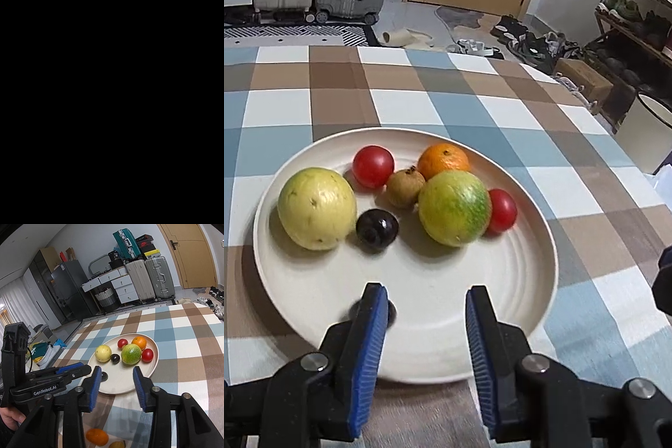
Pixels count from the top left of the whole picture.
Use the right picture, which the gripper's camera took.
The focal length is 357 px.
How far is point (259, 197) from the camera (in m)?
0.28
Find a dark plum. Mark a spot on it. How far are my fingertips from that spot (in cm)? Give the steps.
Where the fingertips would meet: at (427, 295), depth ≈ 13.1 cm
Dark plum: at (377, 230), depth ≈ 26.1 cm
Ahead = object depth - fingertip depth = 26.1 - 13.1 = 13.0 cm
Right of the fingertips ≈ -3.7 cm
Down from the fingertips ≈ -1.5 cm
Total distance = √(ahead² + right² + down²) = √(13.0² + (-3.7)² + (-1.5)²) = 13.6 cm
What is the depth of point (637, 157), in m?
1.40
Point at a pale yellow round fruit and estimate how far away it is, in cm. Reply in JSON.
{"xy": [318, 208], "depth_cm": 22.5}
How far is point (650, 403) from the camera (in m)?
0.06
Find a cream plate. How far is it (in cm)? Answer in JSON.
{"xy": [427, 269], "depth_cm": 27.4}
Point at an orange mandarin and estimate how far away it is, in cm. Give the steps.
Pixel: (445, 160)
Opposite edges: (417, 164), (466, 154)
Size in the image = √((466 - 417)² + (164 - 154)²) = 50 px
Physical size ≈ 4.5 cm
Depth = focal length · physical size / size in the image = 357 · 4.5 / 50 = 32.1 cm
